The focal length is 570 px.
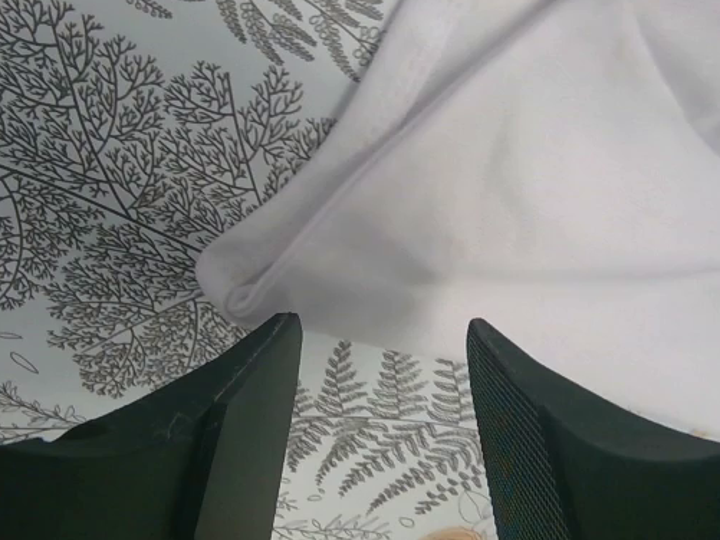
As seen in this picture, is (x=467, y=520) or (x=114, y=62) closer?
(x=114, y=62)

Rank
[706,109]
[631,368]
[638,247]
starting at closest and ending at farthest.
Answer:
[706,109] < [638,247] < [631,368]

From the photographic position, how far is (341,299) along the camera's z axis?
6.50 inches

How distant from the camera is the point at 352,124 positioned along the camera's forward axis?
0.461 feet

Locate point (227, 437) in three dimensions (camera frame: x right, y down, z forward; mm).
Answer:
(-20, 25, 86)

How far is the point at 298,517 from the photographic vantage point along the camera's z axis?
0.219m

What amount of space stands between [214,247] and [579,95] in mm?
105

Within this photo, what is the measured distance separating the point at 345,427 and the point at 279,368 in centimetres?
8.1

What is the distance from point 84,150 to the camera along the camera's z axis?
0.133m

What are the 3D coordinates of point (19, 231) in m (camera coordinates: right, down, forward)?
(-0.083, -0.009, 0.140)

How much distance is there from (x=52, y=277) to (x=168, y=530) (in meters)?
0.104

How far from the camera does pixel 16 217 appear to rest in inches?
5.43

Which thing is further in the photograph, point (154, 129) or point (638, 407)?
point (638, 407)

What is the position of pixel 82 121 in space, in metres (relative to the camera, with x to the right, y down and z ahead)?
(-0.063, -0.034, 0.129)

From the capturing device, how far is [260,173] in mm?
144

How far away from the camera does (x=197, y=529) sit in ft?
0.241

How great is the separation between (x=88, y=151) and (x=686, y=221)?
0.170 meters

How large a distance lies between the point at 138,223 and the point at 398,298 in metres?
0.075

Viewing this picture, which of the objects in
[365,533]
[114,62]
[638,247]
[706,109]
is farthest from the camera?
[365,533]

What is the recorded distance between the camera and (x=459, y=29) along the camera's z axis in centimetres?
13.4

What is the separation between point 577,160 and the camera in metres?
0.154

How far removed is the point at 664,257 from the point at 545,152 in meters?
0.062
